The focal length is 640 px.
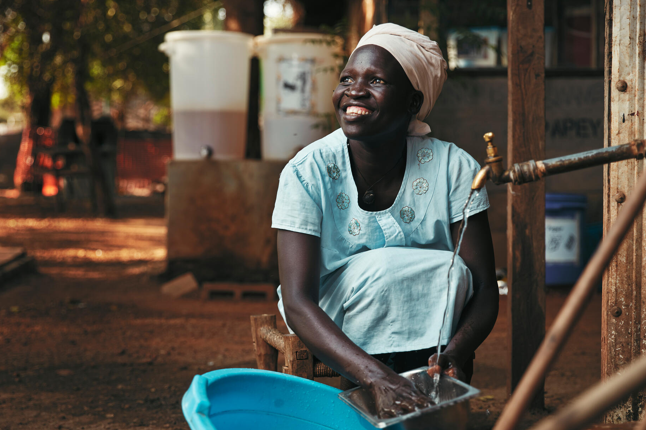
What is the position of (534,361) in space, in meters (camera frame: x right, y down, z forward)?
(0.29, 0.20, 0.88)

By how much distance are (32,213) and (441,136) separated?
8082 millimetres

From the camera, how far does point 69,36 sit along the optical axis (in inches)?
416

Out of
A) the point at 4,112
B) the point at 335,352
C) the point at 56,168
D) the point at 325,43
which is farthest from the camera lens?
the point at 4,112

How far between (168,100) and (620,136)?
21282 mm

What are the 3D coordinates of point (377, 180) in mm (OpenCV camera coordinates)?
(164, -102, 1921)

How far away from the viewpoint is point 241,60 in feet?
17.9

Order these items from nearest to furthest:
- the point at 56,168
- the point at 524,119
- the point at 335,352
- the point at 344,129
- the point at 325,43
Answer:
1. the point at 335,352
2. the point at 344,129
3. the point at 524,119
4. the point at 325,43
5. the point at 56,168

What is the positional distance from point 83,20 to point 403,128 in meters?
8.76

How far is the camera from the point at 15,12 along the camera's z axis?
37.7ft

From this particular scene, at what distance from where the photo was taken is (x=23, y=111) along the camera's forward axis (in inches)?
587

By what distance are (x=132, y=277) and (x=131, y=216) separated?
5324 mm

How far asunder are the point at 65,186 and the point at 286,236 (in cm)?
1084

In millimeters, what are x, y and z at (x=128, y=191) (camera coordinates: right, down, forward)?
(-5122, -630, 16894)

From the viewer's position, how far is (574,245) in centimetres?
517

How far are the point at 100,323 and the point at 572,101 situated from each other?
432 cm

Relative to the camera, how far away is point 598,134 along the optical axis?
5607 mm

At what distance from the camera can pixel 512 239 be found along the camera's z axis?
2.58m

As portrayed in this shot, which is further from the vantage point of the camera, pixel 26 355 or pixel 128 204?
pixel 128 204

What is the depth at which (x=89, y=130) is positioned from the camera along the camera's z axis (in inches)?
382

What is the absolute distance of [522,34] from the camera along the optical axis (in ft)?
8.23

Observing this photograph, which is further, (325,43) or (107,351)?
(325,43)
